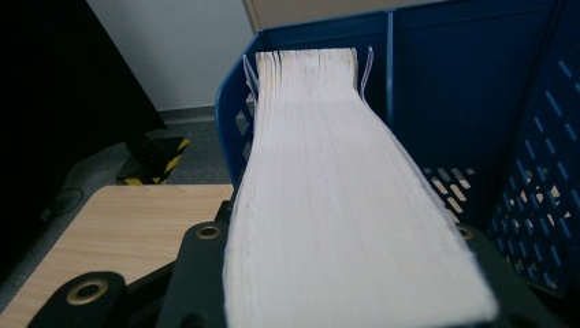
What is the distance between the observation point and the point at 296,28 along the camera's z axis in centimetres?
19.1

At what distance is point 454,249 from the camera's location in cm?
6.5

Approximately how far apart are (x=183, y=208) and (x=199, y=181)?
0.96 metres

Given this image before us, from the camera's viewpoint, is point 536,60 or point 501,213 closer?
point 536,60

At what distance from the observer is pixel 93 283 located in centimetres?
6.0

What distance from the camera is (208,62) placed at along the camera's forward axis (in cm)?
152.1

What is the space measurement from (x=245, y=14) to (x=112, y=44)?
613 mm

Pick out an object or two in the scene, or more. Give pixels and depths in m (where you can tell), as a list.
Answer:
- blue rack (480, 89): 0.189 m
- thick book (335, 205)

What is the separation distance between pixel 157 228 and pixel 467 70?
17.96 inches

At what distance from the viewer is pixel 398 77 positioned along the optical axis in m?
0.20

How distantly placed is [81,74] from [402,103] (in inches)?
56.82

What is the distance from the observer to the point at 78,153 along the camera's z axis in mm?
1495

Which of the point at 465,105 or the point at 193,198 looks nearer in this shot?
the point at 465,105

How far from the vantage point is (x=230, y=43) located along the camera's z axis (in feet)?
4.68

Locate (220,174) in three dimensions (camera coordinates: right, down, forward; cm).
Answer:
(-31.8, 4.4, 139.8)

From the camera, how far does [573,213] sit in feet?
0.46

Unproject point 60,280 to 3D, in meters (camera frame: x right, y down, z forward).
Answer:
(-0.345, 0.176, 0.445)

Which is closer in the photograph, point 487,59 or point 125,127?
point 487,59
